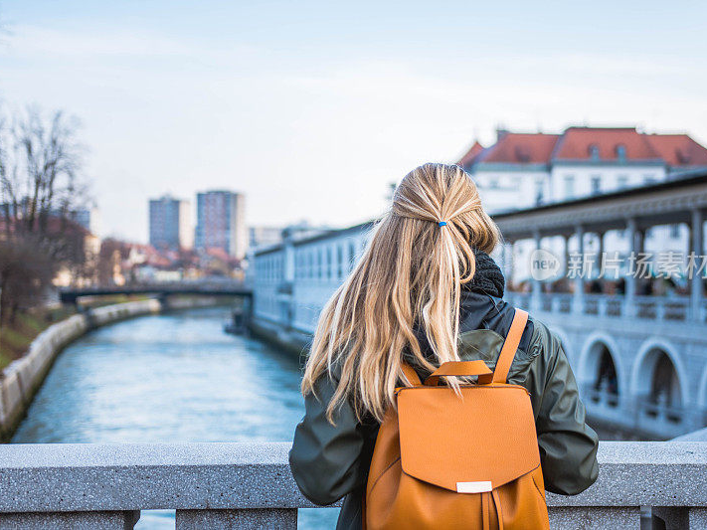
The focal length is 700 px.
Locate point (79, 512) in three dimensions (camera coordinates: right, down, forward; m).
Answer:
(-0.91, 0.82, 2.31)

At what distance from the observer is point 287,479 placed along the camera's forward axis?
228 centimetres

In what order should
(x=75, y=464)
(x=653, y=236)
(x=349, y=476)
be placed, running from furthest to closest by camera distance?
(x=653, y=236)
(x=75, y=464)
(x=349, y=476)

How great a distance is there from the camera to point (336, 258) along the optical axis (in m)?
40.2

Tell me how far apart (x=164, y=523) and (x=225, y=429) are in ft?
31.4

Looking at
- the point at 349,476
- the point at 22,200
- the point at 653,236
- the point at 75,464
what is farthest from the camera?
the point at 653,236

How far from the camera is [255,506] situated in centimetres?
229

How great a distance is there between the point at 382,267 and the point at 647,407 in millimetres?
18357

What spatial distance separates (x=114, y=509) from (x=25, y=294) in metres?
30.1

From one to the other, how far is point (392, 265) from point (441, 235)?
0.47ft

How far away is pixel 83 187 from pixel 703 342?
102 ft

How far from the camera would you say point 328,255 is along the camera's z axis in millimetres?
42249

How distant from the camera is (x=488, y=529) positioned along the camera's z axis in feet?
5.11

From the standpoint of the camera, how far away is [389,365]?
1.67 m

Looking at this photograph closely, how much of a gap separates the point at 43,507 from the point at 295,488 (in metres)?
0.82

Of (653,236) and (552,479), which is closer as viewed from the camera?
(552,479)

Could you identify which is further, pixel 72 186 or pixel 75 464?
pixel 72 186

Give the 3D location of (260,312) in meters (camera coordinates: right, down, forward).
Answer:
(-8.54, 4.36, 63.81)

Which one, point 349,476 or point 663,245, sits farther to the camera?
point 663,245

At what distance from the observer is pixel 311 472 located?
65.9 inches

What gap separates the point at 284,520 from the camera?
234 cm

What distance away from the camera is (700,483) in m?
2.41

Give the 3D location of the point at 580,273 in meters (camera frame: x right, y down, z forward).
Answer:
(6.17, 0.24, 19.02)
